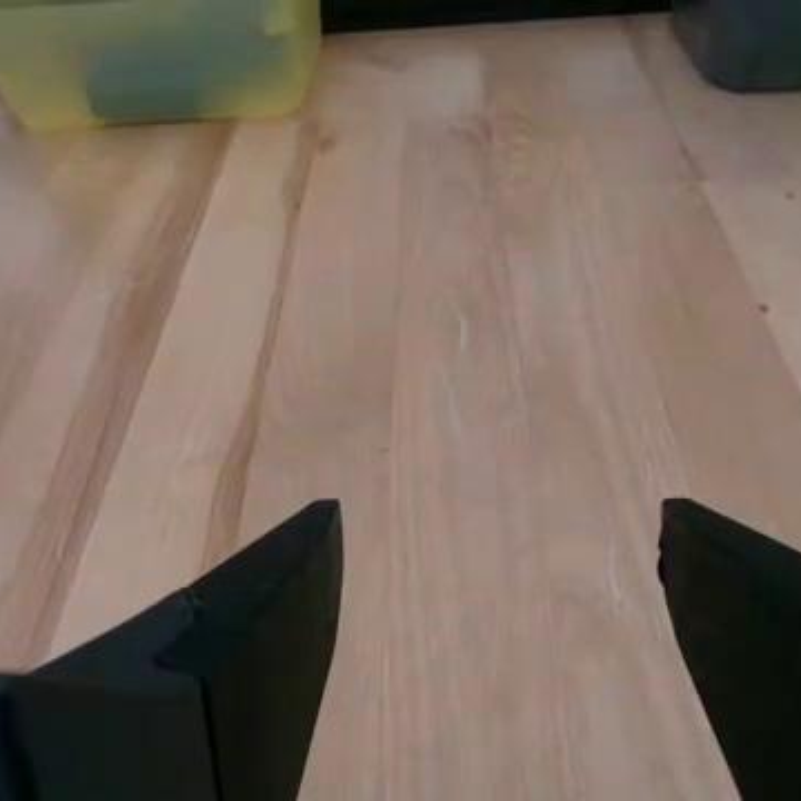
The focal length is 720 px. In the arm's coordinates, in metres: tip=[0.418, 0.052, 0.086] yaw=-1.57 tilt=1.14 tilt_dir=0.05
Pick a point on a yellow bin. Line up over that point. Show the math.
Yellow bin: pixel (136, 56)
Where the gripper would land: (510, 741)
Offset right in the picture ≈ -0.167 m
Offset up in the picture ≈ 0.326 m
Picture right, in the arm's axes = (cos(yaw), sin(yaw)) = (cos(-1.57), sin(-1.57)) = (0.001, -1.000)
Picture up, in the arm's axes = (-sin(yaw), cos(yaw)) = (1.000, 0.001)
Move = offset right * picture right + offset up * picture up = -0.167 * (0.001, -1.000) + 0.326 * (1.000, 0.001) = (0.326, 0.167) m
New position = tip + move = (0.418, 0.052) + (0.326, 0.167) = (0.744, 0.219) m
Length of the move = sqrt(0.326^2 + 0.167^2) = 0.366 m
Lined up already (within 0.02 m)? 0.366 >= 0.02, so no
